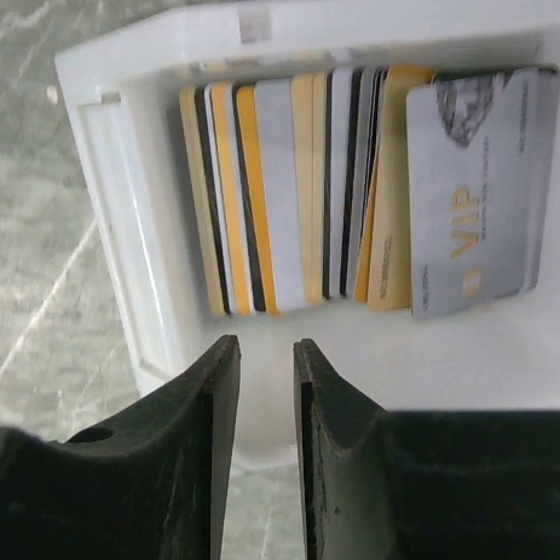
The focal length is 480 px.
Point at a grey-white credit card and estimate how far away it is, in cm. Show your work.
Pixel: (481, 130)
Edge pixels: (482, 74), (488, 300)
Span in the image = √((488 - 482)² + (300 - 74)²) = 226 px
Actual span ≈ 8.6 cm
Distance = focal length · actual span / span in the image = 480 · 8.6 / 226 = 18.3 cm
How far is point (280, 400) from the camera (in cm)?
22.4
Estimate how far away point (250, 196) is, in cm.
17.1
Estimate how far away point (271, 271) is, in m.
0.182
